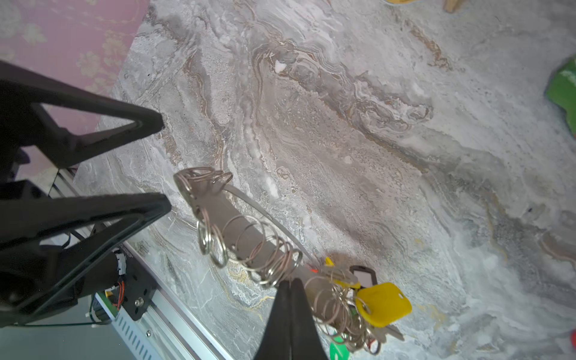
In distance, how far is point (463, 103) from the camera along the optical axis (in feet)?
0.767

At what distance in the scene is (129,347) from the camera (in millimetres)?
354

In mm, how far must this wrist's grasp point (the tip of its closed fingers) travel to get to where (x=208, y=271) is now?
275

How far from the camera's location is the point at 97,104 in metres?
0.123

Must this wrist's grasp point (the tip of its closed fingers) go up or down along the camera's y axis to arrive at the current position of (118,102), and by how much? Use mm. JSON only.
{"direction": "up", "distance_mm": 95}

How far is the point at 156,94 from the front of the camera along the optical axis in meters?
0.408

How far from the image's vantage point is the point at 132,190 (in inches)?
15.72

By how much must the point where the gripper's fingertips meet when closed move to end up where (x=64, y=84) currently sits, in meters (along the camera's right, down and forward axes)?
(-0.130, -0.100, 0.023)

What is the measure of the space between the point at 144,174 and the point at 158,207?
13.93 inches

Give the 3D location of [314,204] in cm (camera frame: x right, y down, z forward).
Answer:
(3.4, 3.8, 27.8)

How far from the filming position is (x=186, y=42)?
397 mm

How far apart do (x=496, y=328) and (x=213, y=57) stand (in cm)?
51.7

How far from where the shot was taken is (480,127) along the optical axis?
8.88 inches

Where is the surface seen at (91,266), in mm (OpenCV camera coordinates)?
(-105, 45, 108)

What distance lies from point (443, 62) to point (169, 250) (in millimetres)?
479

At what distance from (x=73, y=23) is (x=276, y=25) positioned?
0.440 metres

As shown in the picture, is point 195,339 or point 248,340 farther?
point 195,339

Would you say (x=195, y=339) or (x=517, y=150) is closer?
(x=517, y=150)

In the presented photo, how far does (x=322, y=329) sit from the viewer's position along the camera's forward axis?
165 millimetres

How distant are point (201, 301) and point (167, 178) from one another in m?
0.207

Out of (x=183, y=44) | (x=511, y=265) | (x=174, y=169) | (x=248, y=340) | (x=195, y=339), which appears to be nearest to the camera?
(x=511, y=265)

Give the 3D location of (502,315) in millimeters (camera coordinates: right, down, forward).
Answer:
(212, 132, 202)

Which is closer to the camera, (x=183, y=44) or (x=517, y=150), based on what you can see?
(x=517, y=150)

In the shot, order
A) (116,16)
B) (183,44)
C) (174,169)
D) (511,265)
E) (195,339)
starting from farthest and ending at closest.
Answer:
1. (116,16)
2. (183,44)
3. (174,169)
4. (195,339)
5. (511,265)

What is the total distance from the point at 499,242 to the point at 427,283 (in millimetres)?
81

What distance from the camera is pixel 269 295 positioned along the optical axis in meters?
0.284

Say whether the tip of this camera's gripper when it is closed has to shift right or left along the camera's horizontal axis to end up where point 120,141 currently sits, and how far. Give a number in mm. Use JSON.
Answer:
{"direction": "left", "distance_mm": 123}
